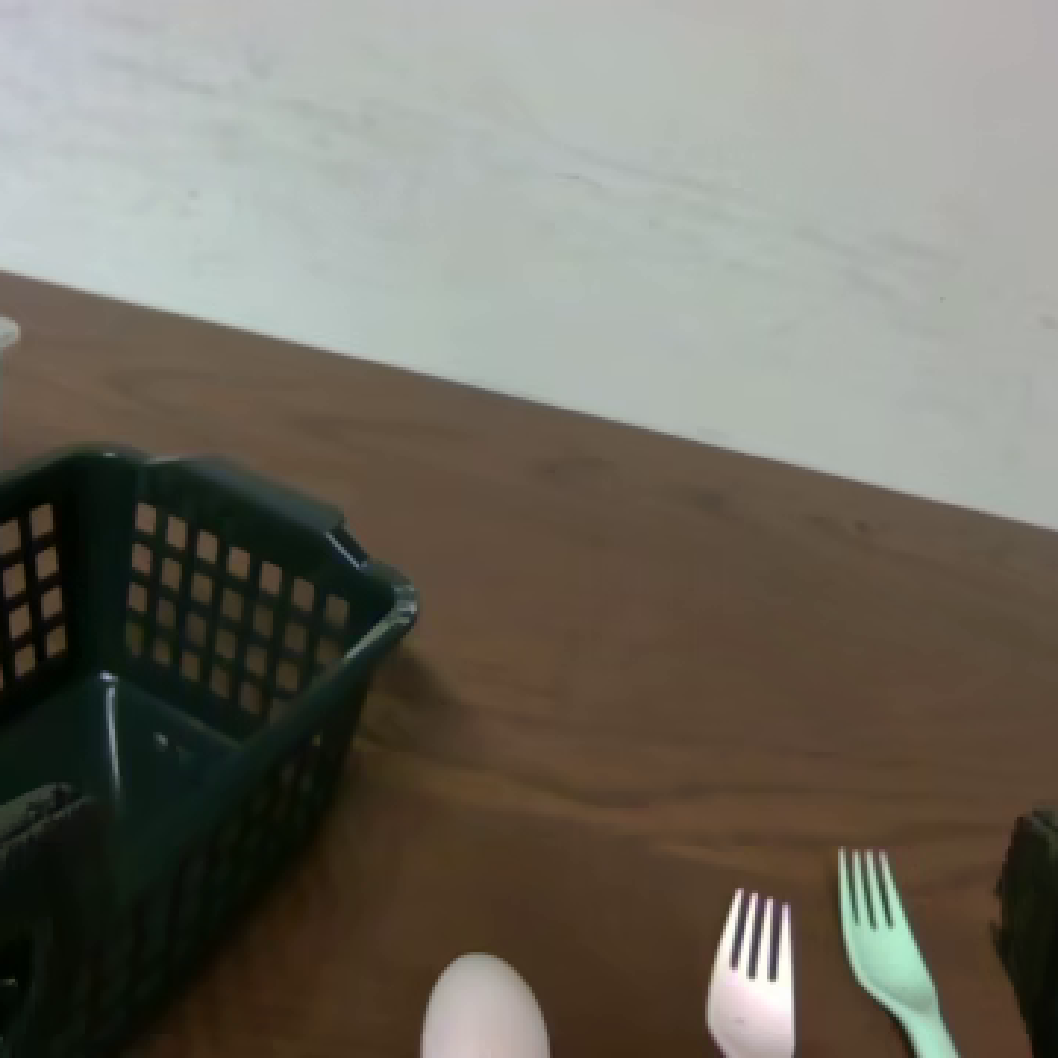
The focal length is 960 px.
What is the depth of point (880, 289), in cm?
55.8
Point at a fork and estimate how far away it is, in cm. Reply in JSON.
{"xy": [747, 997], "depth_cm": 28.0}
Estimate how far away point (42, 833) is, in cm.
8.4
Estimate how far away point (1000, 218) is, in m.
0.532
